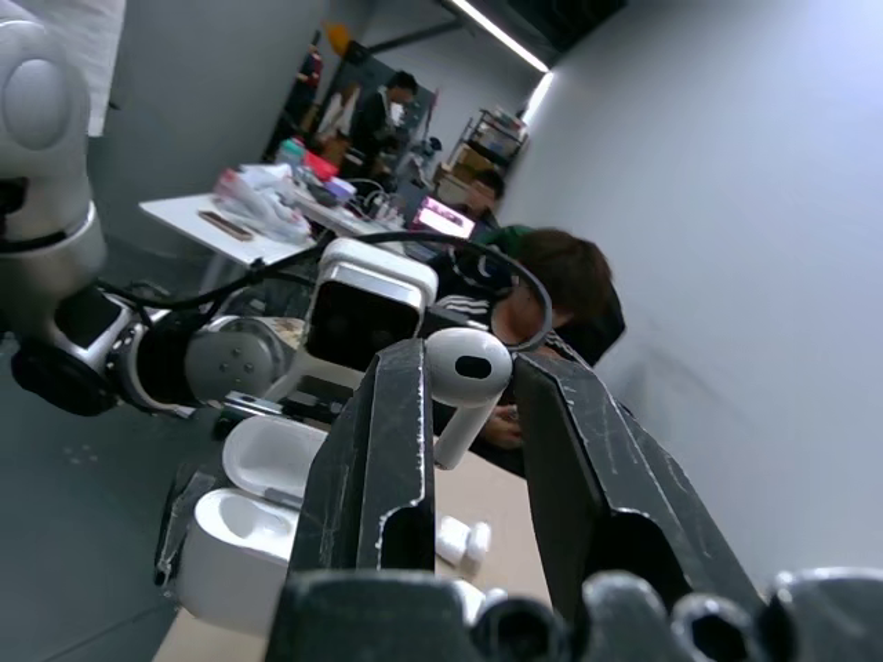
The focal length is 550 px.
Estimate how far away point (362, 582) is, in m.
0.047
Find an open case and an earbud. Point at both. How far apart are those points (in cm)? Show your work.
Open case: pixel (255, 516), depth ≈ 13.1 cm
Earbud: pixel (464, 378), depth ≈ 10.2 cm
Difference in the image plane ≈ 6.1 cm
Depth difference = 13.1 - 10.2 = 2.9 cm
Total distance = √(difference in the image plane² + depth difference²) = √(6.1² + 2.9²) = 6.8 cm
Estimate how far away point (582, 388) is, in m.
0.078
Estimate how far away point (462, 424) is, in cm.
13.9
